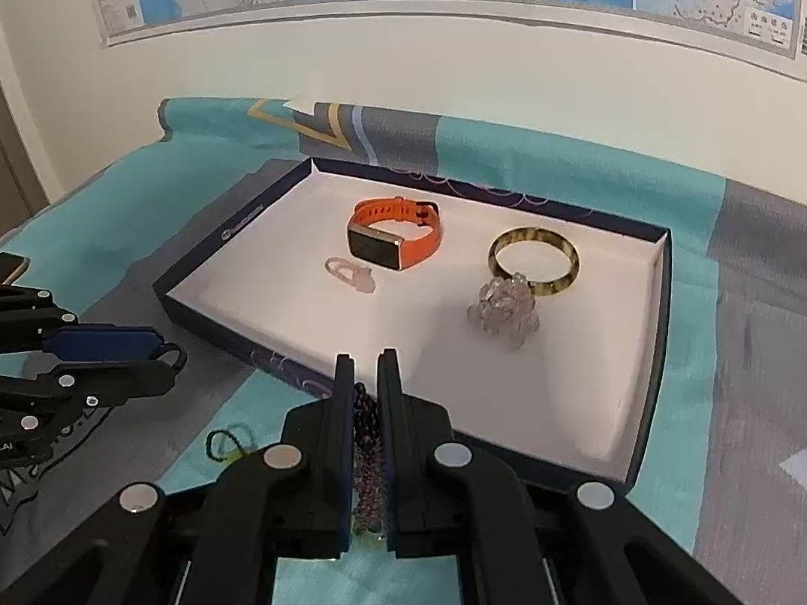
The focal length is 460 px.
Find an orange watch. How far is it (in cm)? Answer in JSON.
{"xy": [381, 248], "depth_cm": 30.3}
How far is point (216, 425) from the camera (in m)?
0.232
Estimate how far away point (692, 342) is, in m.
0.220
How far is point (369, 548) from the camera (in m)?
0.171
